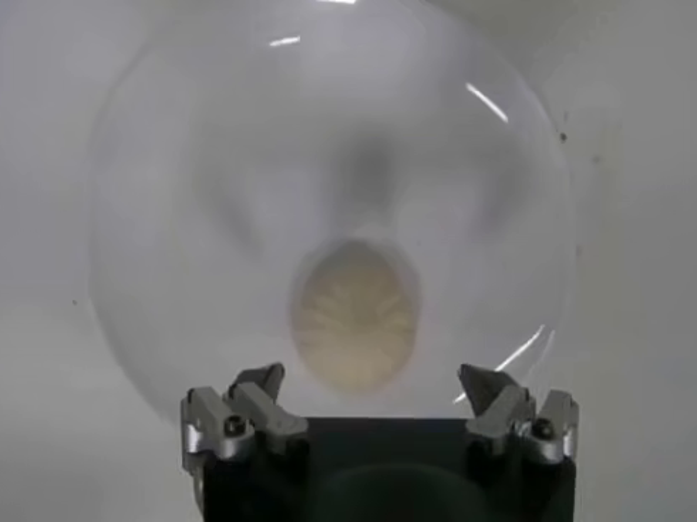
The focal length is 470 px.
Check whether the bun near (356, 316) measures more than 20 centimetres from side to side.
Answer:
No.
how far is it the plate near (175, 214) to the bun near (356, 316)
In centimeters, please. Spell it out.
Answer:
Thirteen centimetres.
depth of the bun near (356, 316)
In centimeters, please. Spell it out.
Answer:
Thirty-one centimetres.
I'd like the distance from the camera to the plate near (175, 214). In centimeters, please. Spell it out.
Answer:
Twenty-nine centimetres.
